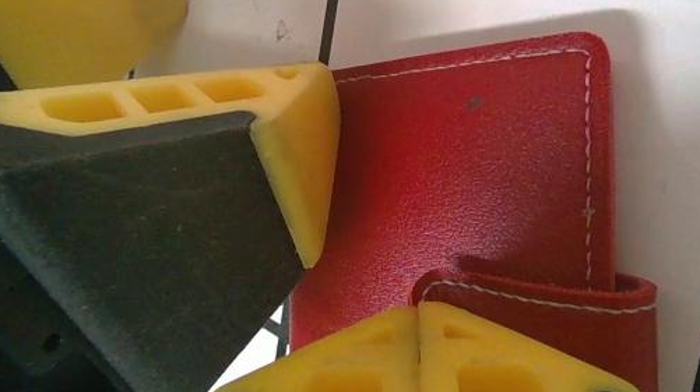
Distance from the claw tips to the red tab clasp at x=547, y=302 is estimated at 2.2 centimeters.
